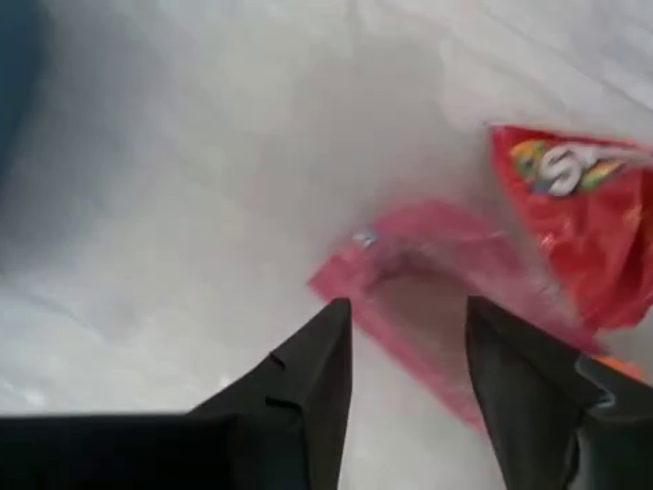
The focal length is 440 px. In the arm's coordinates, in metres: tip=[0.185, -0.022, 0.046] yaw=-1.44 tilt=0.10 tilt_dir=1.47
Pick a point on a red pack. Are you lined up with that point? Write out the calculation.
Red pack: at (612, 204)
Spot straight below the gripper: (417, 248)
Error right in the image ≈ 0.056 m
Error up in the image ≈ 0.023 m
Image right, in the arm's axes = (cos(yaw), sin(yaw)) = (cos(-1.44), sin(-1.44)) = (0.130, -0.991)
Image up, in the arm's axes = (-sin(yaw), cos(yaw)) = (0.991, 0.130)
Move = error right × image right + error up × image up = 0.056 × (0.130, -0.991) + 0.023 × (0.991, 0.130) = (0.030, -0.053) m
Goal = tip + move = (0.185, -0.022) + (0.030, -0.053) = (0.215, -0.075) m
Length of the move = √(0.030² + (-0.053)²) = 0.061 m
Lined up (within 0.02 m)? 0.061 ≥ 0.02, so no
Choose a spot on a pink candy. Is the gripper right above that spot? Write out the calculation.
Pink candy: at (415, 287)
Spot straight below the gripper: (417, 248)
Error right in the image ≈ 0.000 m
Error up in the image ≈ -0.015 m
Image right, in the arm's axes = (cos(yaw), sin(yaw)) = (cos(-1.44), sin(-1.44)) = (0.130, -0.991)
Image up, in the arm's axes = (-sin(yaw), cos(yaw)) = (0.991, 0.130)
Move = error right × image right + error up × image up = 0.000 × (0.130, -0.991) + (-0.015) × (0.991, 0.130) = (-0.015, -0.002) m
Goal = tip + move = (0.185, -0.022) + (-0.015, -0.002) = (0.170, -0.024) m
Length of the move = √((-0.015)² + (-0.002)²) = 0.015 m
Lined up (within 0.02 m)? 0.015 < 0.02, so yes
